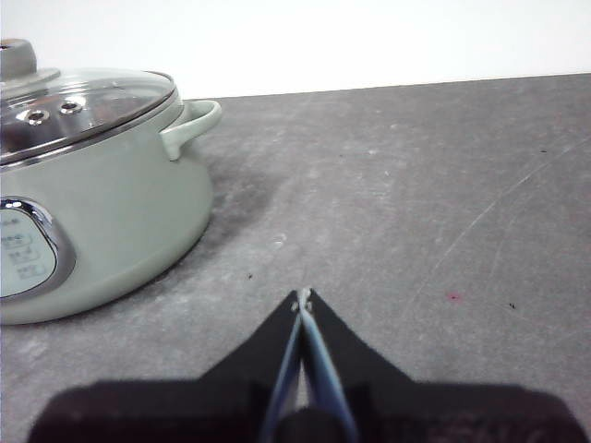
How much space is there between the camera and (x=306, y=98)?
74.3 centimetres

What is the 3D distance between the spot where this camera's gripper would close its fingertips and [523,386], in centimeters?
17.0

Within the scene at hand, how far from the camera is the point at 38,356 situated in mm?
301

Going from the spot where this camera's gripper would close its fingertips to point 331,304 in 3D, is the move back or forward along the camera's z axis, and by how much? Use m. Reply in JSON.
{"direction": "forward", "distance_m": 0.171}

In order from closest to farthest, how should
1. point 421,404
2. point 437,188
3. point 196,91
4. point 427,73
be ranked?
1. point 421,404
2. point 437,188
3. point 427,73
4. point 196,91

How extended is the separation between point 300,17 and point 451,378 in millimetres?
646

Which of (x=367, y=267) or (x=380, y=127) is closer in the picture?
(x=367, y=267)

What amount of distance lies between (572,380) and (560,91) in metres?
0.499

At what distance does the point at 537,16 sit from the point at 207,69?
56.4cm

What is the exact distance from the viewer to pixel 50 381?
280 mm

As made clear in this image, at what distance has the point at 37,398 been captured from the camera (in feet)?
0.886

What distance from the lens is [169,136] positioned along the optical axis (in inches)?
12.45

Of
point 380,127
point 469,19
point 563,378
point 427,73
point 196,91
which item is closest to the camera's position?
point 563,378

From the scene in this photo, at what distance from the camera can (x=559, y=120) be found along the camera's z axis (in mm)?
514

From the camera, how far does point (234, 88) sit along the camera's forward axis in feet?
2.654

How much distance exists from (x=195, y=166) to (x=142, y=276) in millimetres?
102

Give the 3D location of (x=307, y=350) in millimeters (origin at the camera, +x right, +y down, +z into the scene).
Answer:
(1, 35, 111)

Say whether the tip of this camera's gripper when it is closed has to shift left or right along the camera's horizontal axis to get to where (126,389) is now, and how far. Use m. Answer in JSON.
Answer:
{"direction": "left", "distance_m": 0.023}

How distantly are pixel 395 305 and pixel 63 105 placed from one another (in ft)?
0.897

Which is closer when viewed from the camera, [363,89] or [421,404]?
[421,404]

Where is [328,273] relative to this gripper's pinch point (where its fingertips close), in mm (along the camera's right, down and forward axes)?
(21, 17, 201)

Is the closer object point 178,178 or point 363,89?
point 178,178

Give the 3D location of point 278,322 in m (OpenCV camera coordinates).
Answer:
(-0.006, 0.025, 0.103)

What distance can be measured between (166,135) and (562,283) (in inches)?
11.99

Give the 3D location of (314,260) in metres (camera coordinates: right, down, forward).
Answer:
(0.010, 0.034, 0.352)

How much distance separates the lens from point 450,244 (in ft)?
1.127

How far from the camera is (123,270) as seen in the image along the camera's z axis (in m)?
0.310
